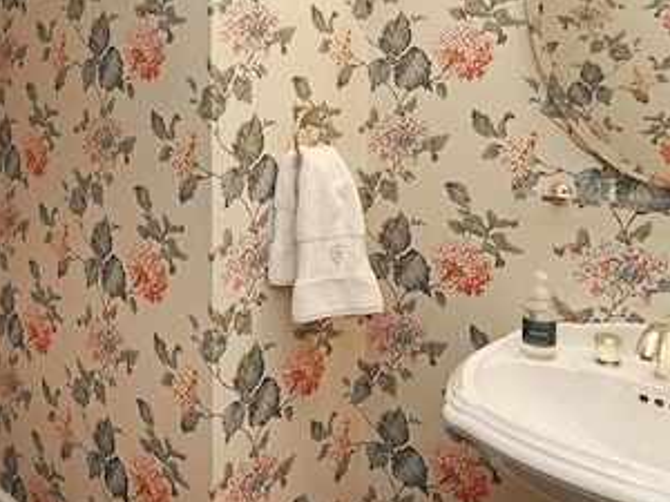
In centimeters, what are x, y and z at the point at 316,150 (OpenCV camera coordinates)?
(-5, -23, 145)

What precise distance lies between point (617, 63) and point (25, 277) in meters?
1.63

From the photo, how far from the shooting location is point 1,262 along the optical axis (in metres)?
1.99

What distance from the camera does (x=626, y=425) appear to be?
1284 mm

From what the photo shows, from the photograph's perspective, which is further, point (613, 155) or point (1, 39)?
point (1, 39)

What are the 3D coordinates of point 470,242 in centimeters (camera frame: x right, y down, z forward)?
(31, -3, 157)

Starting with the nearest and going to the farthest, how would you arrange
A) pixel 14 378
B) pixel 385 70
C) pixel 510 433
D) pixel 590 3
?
pixel 510 433, pixel 590 3, pixel 385 70, pixel 14 378

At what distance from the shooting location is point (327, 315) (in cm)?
146

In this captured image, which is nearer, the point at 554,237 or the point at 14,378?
the point at 554,237

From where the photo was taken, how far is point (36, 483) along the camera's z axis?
76.1 inches

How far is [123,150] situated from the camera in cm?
152

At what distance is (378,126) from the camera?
1.67 metres

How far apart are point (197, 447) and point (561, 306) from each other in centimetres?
83

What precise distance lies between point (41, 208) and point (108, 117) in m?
0.42

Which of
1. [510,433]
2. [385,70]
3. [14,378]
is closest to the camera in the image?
[510,433]

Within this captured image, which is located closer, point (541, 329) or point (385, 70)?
point (541, 329)

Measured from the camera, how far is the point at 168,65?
138 centimetres

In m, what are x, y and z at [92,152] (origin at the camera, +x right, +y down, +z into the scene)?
(-0.61, -0.25, 1.60)

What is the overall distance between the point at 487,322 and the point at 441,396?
236 millimetres

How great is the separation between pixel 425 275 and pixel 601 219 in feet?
1.41

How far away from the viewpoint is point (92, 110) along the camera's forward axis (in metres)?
1.58

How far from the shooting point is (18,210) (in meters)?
1.88

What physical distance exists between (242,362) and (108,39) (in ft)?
2.73
